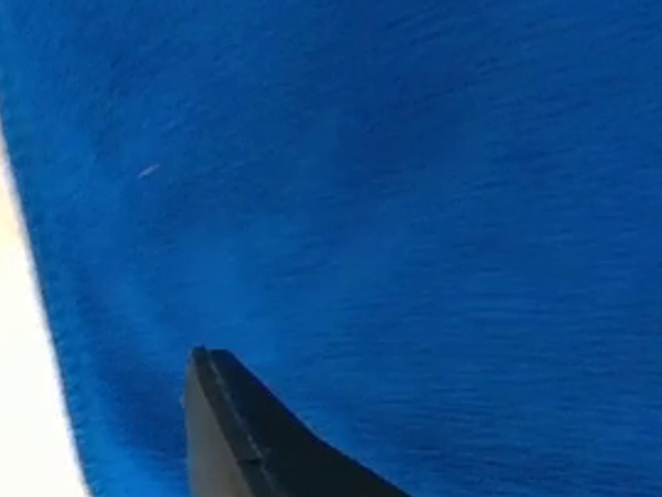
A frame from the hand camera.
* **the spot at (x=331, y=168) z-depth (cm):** 17
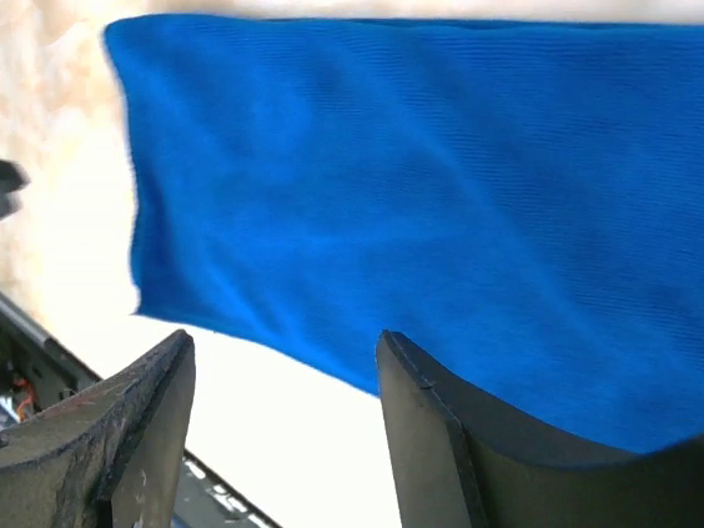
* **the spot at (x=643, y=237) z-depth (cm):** 18
